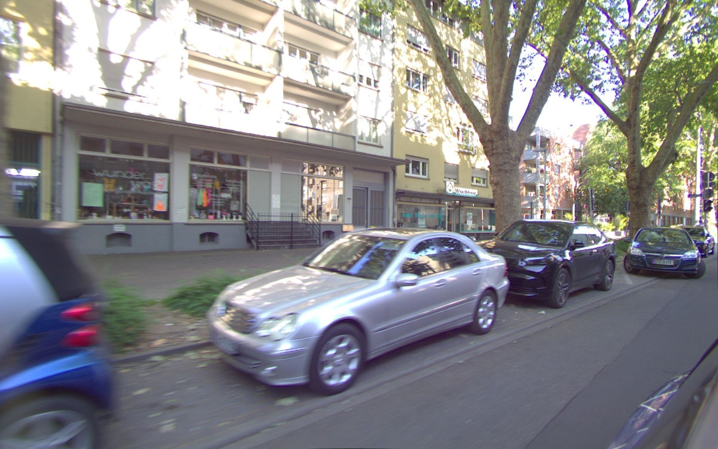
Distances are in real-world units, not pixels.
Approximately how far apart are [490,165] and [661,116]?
17.6 metres

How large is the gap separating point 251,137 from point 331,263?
37.8 feet

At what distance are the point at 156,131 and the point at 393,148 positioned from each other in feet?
42.7

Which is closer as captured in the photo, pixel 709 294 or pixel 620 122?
pixel 709 294

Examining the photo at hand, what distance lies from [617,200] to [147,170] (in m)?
57.1

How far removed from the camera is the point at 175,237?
14511 millimetres

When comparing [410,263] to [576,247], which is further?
[576,247]

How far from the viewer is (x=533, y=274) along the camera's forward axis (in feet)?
21.8

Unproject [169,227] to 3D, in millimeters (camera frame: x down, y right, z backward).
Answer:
(273, -7257, -14562)

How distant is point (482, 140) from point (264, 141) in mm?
9197

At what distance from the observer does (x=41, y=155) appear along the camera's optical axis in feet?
40.4

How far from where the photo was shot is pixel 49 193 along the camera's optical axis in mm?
12315

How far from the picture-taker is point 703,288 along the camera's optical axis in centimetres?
868

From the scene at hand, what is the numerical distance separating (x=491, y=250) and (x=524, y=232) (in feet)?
9.10

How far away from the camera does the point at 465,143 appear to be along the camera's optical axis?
90.9 ft

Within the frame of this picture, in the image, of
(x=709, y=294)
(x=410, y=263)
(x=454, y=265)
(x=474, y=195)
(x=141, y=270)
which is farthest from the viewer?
(x=474, y=195)

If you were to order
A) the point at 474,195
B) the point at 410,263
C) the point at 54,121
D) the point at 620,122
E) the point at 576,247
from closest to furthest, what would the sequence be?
the point at 410,263 < the point at 576,247 < the point at 54,121 < the point at 620,122 < the point at 474,195

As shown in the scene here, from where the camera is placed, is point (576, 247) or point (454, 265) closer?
point (454, 265)

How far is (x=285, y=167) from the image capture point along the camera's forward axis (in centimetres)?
1778

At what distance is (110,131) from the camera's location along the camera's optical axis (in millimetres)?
13392

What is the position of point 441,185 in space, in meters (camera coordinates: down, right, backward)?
(-2.32, 6.09, -25.76)

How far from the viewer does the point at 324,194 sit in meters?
19.6

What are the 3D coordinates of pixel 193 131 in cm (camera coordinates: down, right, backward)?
(-330, -623, -1437)
